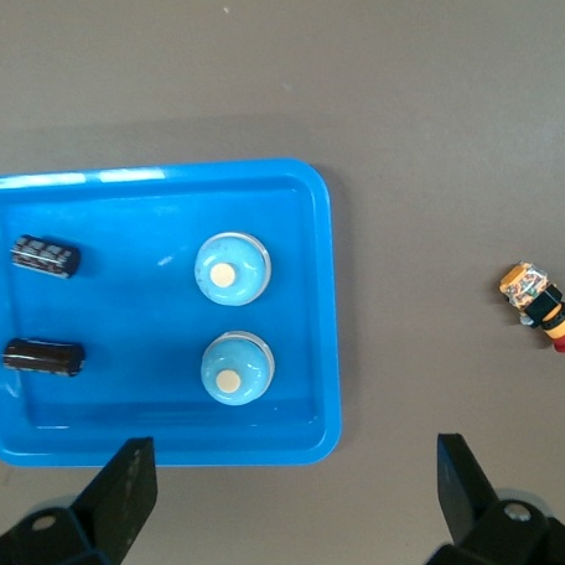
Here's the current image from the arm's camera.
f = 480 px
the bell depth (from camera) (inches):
15.1
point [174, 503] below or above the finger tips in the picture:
below
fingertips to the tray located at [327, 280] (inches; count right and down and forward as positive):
[0.5, -0.9, 9.2]
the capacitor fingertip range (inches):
14.0
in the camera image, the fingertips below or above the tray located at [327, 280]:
below
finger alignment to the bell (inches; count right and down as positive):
[-2.4, -1.3]
